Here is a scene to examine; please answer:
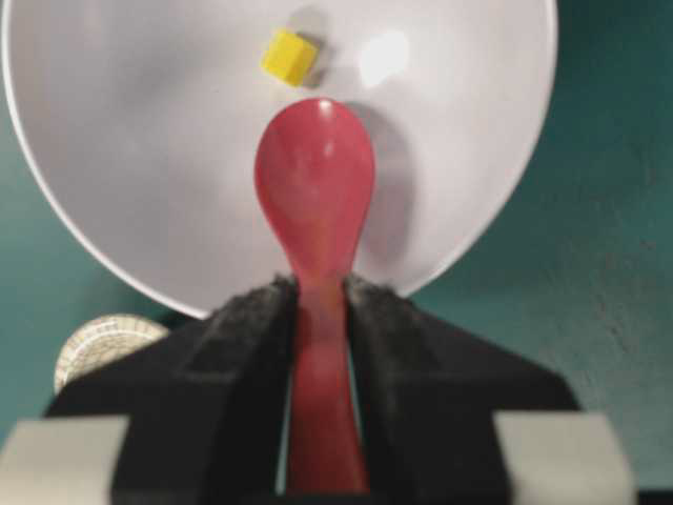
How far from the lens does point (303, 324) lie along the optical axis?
0.509 feet

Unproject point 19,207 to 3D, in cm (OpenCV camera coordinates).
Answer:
(-12.4, -2.2, 27.2)

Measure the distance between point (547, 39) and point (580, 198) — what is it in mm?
84

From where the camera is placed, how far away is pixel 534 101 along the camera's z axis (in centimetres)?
18.0

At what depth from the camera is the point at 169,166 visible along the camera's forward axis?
22.3cm

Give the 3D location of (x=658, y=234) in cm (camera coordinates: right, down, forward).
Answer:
(11.6, -1.0, 24.3)

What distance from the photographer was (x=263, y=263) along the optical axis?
0.701 ft

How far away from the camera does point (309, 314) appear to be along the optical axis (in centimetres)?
15.7

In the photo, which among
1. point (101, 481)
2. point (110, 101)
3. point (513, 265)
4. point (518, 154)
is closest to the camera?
point (101, 481)

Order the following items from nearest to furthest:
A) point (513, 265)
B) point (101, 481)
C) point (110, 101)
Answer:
point (101, 481) → point (110, 101) → point (513, 265)

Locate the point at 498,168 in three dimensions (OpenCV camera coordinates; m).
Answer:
(0.046, -0.026, 0.190)

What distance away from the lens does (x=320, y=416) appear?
0.136 m

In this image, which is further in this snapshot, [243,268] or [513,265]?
[513,265]

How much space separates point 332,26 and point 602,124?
99 mm

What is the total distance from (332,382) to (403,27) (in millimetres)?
132

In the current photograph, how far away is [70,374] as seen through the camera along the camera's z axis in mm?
257

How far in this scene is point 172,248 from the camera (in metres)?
0.207

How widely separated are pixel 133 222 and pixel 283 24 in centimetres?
8.4

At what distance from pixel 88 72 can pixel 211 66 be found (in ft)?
0.137

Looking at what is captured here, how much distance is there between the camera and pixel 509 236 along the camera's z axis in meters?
0.250

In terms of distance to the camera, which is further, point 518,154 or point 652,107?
point 652,107

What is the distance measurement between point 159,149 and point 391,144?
0.250ft

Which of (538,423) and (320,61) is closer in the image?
(538,423)
